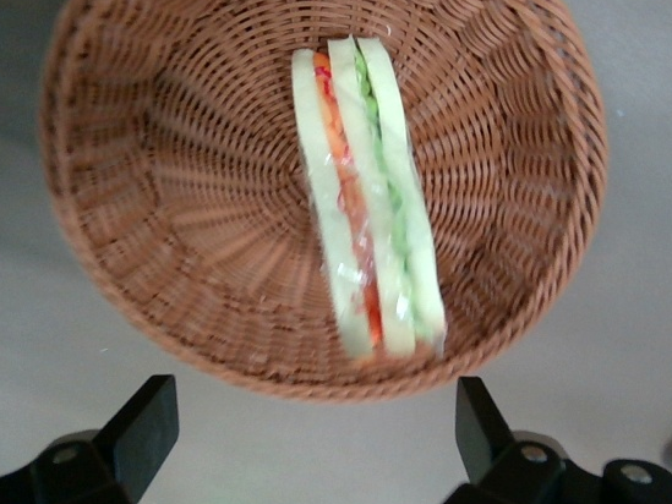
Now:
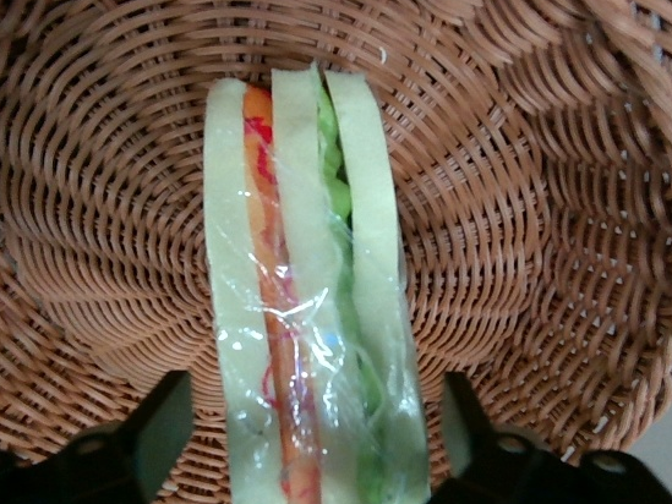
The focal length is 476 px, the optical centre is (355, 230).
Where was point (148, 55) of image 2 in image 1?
[251, 44]
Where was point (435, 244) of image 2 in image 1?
[432, 149]
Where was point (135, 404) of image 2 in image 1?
[233, 302]
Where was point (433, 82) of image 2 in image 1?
[420, 44]
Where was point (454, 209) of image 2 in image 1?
[442, 124]
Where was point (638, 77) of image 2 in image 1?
[523, 20]
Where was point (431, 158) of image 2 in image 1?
[424, 91]
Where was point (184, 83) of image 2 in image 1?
[273, 58]
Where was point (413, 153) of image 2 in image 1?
[412, 89]
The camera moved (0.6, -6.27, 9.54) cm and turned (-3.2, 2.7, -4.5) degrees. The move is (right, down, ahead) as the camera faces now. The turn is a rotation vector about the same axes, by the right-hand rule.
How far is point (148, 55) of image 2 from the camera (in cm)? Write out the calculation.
In image 1: (251, 44)
Lens distortion: small
Corrected for the turn = (251, 44) rotated by (3.2, -2.7, 4.5) degrees = (241, 2)
Parallax in x = 241 - 148 = 93 px
Pixels from centre = 241 - 355 = -114 px
Depth = (focal length * move right - pixels from centre * move ahead) / parallax = (476 * 0.6 - (-114) * 9.54) / 93 = (285.6 - (-1087.56)) / 93 = 1373.16 / 93 = 14.8 cm
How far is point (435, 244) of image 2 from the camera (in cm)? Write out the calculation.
In image 1: (432, 149)
Lens distortion: small
Corrected for the turn = (432, 149) rotated by (3.2, -2.7, 4.5) degrees = (417, 127)
Parallax in y = 127 - 244 = -117 px
Pixels from centre = 127 - 230 = -103 px
Depth = (focal length * move down - pixels from centre * move ahead) / parallax = (476 * (-6.27) - (-103) * 9.54) / (-117) = (-2984.52 - (-982.62)) / (-117) = -2001.9 / (-117) = 17.1 cm
